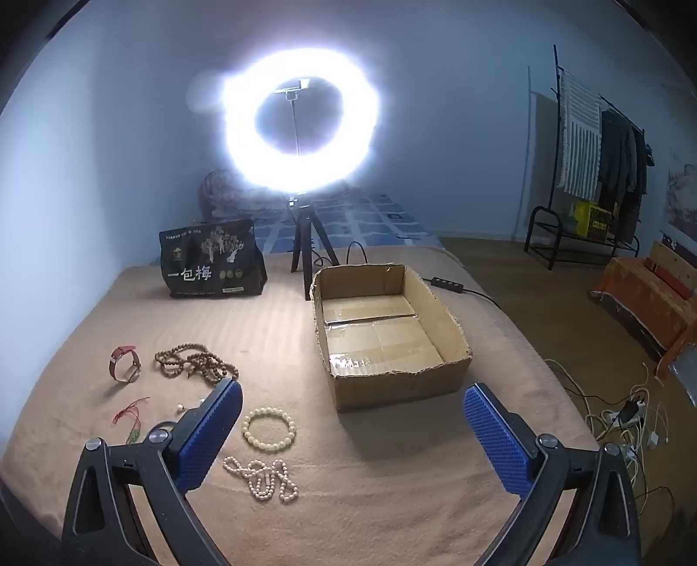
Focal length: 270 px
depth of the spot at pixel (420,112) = 140.2 centimeters
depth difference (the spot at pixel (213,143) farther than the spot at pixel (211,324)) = 70.3 centimeters
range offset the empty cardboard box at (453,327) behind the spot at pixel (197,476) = 27.7 centimeters
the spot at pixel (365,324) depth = 43.3 centimeters
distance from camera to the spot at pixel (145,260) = 73.4 centimeters
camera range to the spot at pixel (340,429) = 27.7 centimeters
